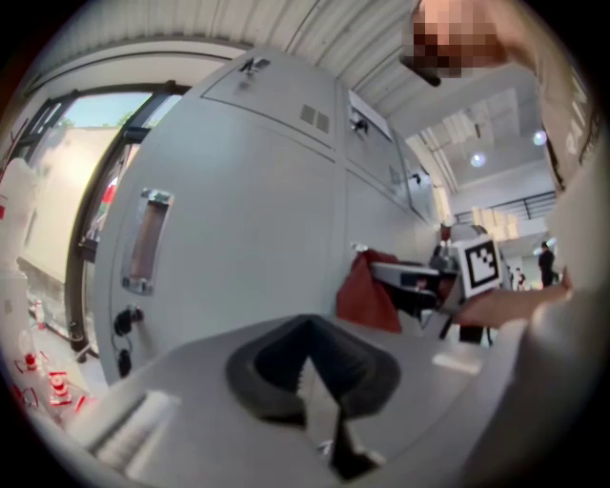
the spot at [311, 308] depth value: 18.5 cm
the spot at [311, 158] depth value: 22.1 cm
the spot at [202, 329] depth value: 11.9 cm
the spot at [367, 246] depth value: 25.8 cm
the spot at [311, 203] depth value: 20.8 cm
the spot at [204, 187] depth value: 13.8 cm
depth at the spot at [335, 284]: 20.9 cm
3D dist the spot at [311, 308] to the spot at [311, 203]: 14.9 cm
